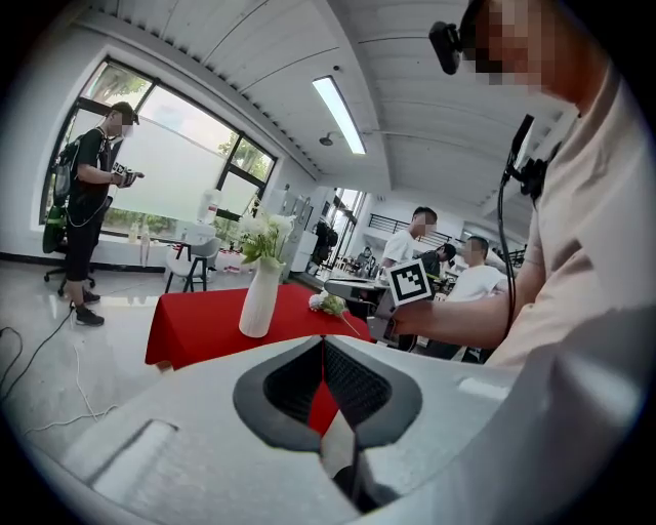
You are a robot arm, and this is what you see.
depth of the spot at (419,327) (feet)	0.8
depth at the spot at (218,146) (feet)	6.5
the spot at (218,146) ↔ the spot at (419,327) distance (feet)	10.9
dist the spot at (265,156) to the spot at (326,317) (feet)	11.3
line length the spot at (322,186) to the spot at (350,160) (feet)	4.0
